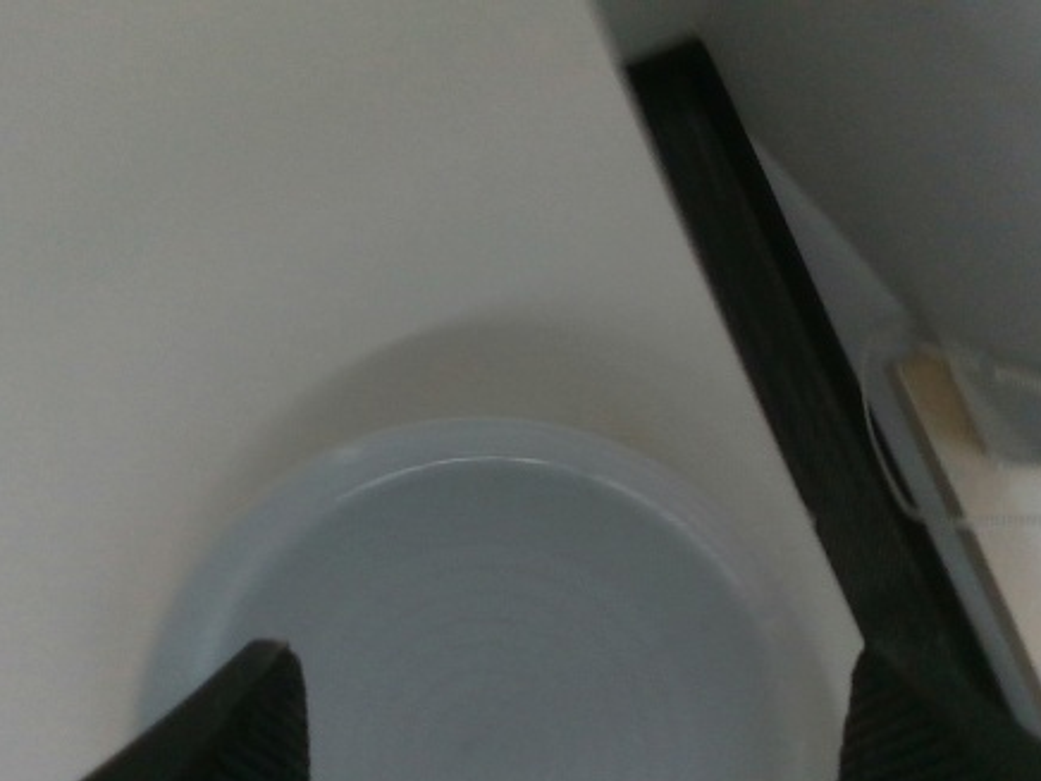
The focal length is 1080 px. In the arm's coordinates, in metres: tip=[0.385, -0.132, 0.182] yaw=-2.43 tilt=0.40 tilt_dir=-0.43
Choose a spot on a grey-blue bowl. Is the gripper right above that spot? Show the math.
Grey-blue bowl: pixel (495, 624)
Spot straight below the gripper: (653, 553)
Error right in the image ≈ -0.042 m
Error up in the image ≈ -0.020 m
Image right, in the arm's axes = (cos(yaw), sin(yaw)) = (cos(-2.43), sin(-2.43)) = (-0.757, -0.653)
Image up, in the arm's axes = (-sin(yaw), cos(yaw)) = (0.653, -0.757)
Move = error right × image right + error up × image up = -0.042 × (-0.757, -0.653) + (-0.020) × (0.653, -0.757) = (0.019, 0.043) m
Goal = tip + move = (0.385, -0.132) + (0.019, 0.043) = (0.404, -0.089) m
Length of the move = √(0.019² + 0.043²) = 0.047 m
Lined up (within 0.02 m)? 0.047 ≥ 0.02, so no
